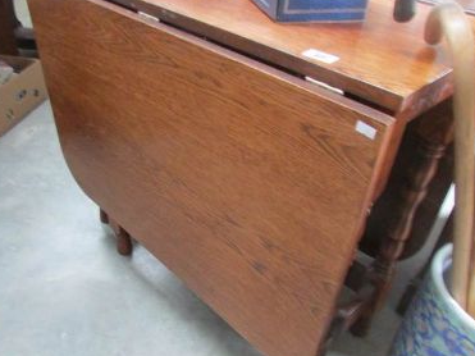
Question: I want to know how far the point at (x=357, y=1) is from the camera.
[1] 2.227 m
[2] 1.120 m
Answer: [2]

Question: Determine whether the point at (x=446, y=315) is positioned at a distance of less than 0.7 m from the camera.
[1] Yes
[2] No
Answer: [2]

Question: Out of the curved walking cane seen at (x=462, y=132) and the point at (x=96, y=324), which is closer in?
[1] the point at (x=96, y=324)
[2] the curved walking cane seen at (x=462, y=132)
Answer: [2]

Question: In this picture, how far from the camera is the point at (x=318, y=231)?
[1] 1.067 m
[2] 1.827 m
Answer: [1]

